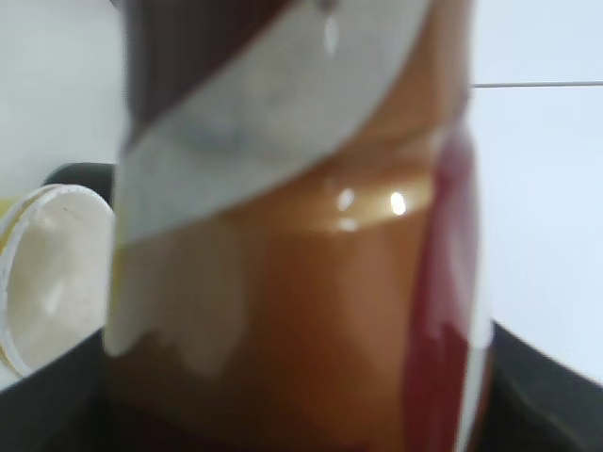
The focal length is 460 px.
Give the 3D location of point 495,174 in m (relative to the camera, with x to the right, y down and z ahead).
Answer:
(0.187, -0.033, 0.454)

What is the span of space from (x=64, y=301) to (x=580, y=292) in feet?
1.435

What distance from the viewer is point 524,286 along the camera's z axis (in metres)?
0.436

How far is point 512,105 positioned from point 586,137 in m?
0.077

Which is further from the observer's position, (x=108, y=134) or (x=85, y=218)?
(x=108, y=134)

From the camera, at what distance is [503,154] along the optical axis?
1.496 ft

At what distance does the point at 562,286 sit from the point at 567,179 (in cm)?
10.4

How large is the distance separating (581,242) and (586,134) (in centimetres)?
10.6

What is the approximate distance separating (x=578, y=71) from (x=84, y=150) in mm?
454

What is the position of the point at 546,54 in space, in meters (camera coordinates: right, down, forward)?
(0.242, -0.154, 0.463)

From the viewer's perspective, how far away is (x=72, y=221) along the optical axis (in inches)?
6.45

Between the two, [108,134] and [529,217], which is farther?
[529,217]

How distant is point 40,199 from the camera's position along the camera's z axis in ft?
0.452

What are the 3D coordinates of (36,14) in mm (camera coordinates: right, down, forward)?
(-144, -105, 251)

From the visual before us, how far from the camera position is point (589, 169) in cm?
45.2

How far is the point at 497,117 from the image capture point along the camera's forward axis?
45.9 centimetres

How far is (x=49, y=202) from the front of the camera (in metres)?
0.150

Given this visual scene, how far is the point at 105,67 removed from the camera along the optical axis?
0.306m

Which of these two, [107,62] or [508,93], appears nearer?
[107,62]

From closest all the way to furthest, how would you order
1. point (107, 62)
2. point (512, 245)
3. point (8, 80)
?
point (8, 80), point (107, 62), point (512, 245)

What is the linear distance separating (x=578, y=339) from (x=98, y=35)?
46.2 centimetres

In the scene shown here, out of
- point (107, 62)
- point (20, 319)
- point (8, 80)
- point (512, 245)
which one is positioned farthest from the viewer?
point (512, 245)

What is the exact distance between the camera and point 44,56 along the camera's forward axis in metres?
0.255
